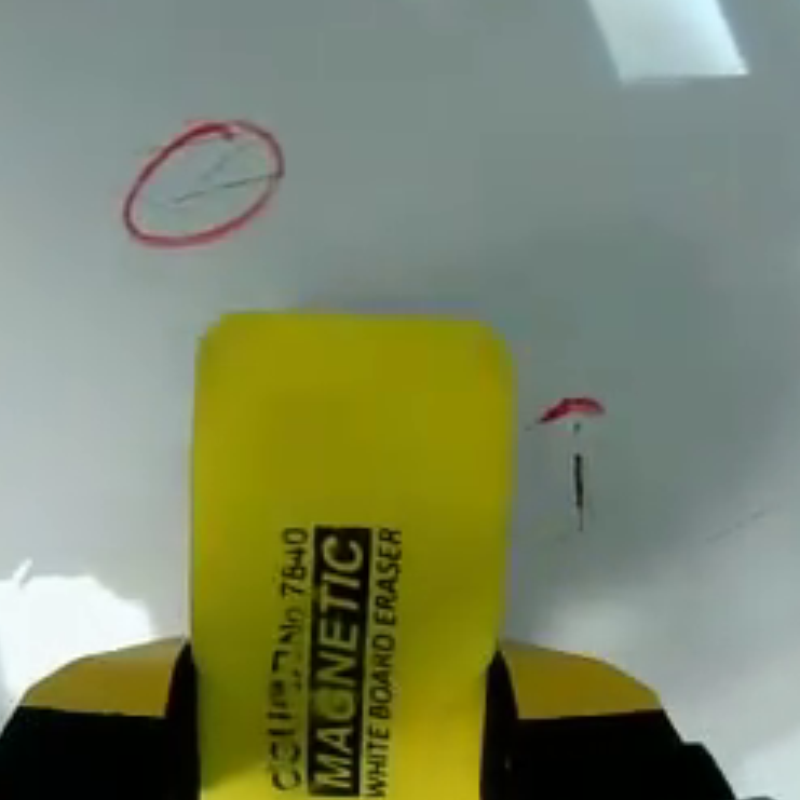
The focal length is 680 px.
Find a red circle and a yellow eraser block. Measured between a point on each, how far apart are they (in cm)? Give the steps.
Red circle: pixel (218, 127), depth: about 15.0 cm
Yellow eraser block: pixel (348, 435), depth: about 9.5 cm
Difference in the image plane: about 7.0 cm
Depth difference = 15.0 - 9.5 = 5.5 cm
Distance = sqrt(difference in the image plane^2 + depth difference^2) = sqrt(7.0^2 + 5.5^2) = 8.9 cm
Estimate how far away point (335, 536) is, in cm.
9.3
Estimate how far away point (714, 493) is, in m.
0.140
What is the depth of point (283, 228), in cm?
14.7
